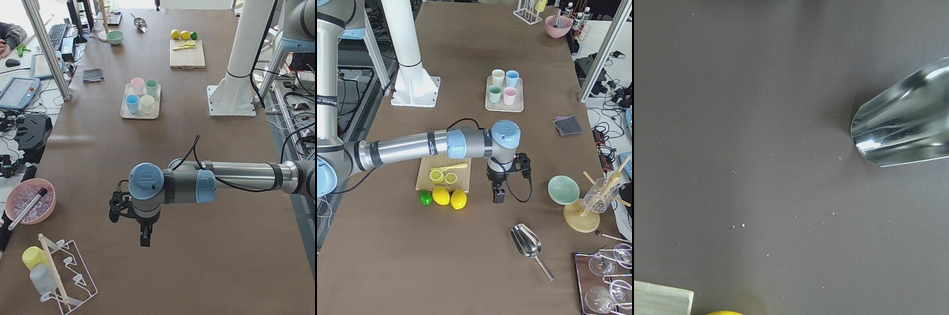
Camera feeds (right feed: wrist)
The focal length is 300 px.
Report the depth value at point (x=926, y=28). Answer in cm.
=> 33.8
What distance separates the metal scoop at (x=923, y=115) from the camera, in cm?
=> 31.8
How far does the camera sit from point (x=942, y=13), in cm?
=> 33.8
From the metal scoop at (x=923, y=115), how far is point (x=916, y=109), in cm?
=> 1.0
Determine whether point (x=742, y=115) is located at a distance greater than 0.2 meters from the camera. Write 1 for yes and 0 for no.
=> 1
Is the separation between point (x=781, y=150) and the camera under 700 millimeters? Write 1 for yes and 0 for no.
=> 1
